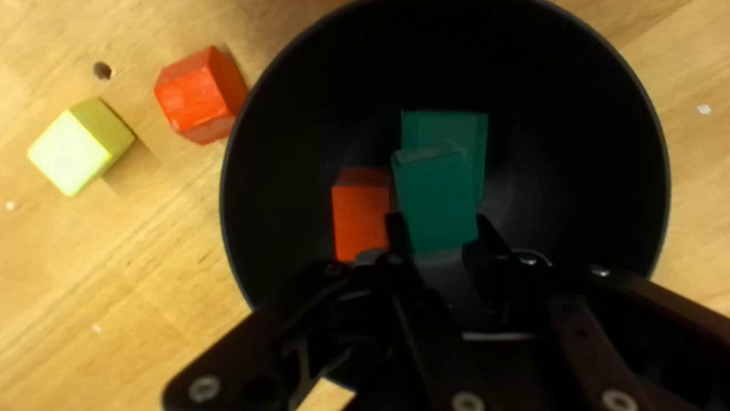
Q1. To drag the green block at (x=432, y=176) away from the orange block at (x=201, y=90), should I pull it leftward in the picture?
A1. No

Q2. Seen from the camera, does reaching the yellow brick at (x=87, y=138) from its left put the hand between the orange block at (x=201, y=90) and the yellow brick at (x=87, y=138)?
A2. No

Q3. Which side of the photo is the yellow brick at (x=87, y=138) not on, right or left?
A3. Right

